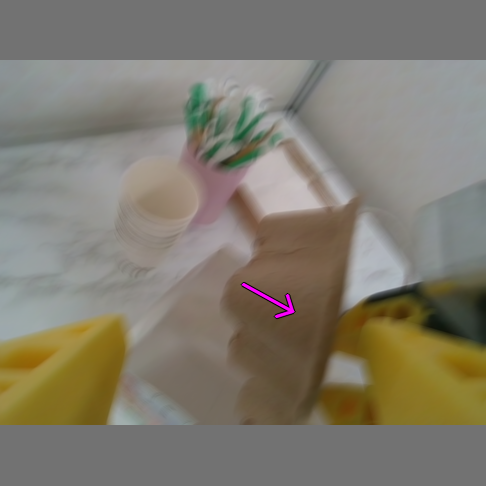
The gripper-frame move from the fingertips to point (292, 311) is 0.6 inches right, 0.1 inches up and 0.3 inches forward.
